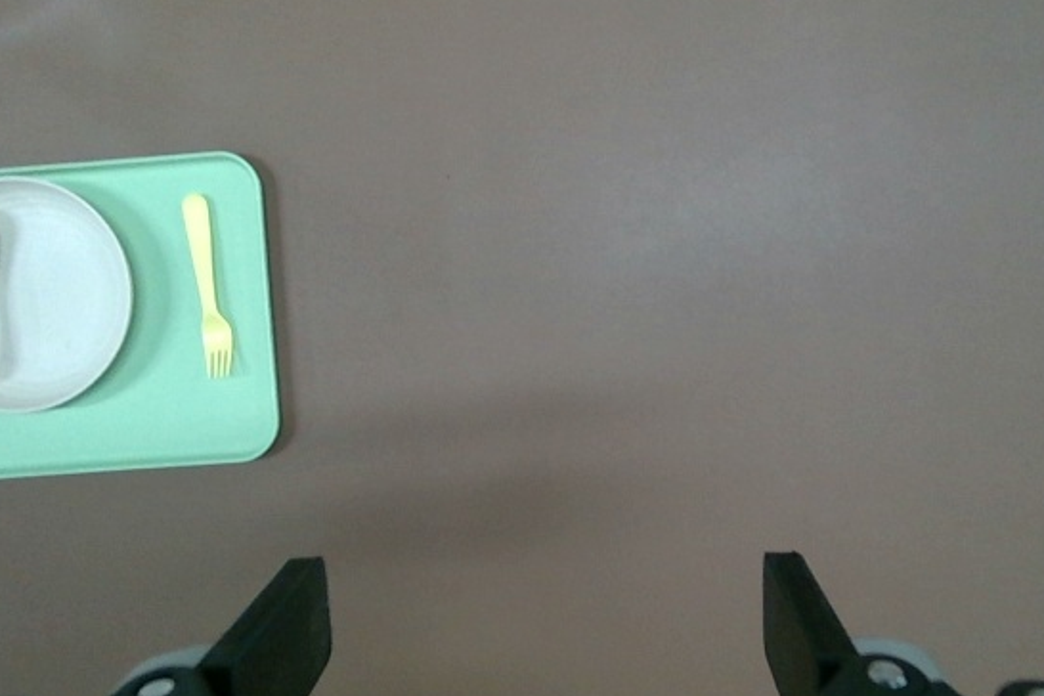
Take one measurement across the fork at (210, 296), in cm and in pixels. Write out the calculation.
Actual size ≈ 15.9 cm
Edge pixels: (195, 193), (223, 376)
Apparent size = √((223 − 195)² + (376 − 193)²) = 185 px
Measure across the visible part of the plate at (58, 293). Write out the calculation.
Actual size ≈ 18.9 cm
Edge pixels: (55, 186), (55, 406)
Apparent size = 406 − 186 = 220 px
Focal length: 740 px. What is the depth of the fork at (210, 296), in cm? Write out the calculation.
Distance from the camera = focal length × actual size / apparent size = 740 × 15.9 / 185 = 63.6 cm
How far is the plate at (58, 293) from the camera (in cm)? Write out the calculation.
Distance from the camera = focal length × actual size / apparent size = 740 × 18.9 / 220 = 63.6 cm
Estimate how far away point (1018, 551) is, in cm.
62.0
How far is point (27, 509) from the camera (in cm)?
64.4
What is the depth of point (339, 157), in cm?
63.3
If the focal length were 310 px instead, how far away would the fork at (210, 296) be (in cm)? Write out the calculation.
Distance from the camera = focal length × actual size / apparent size = 310 × 15.9 / 185 = 26.6 cm
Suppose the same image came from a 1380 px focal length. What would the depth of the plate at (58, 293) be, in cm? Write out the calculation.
Distance from the camera = focal length × actual size / apparent size = 1380 × 18.9 / 220 = 118.6 cm
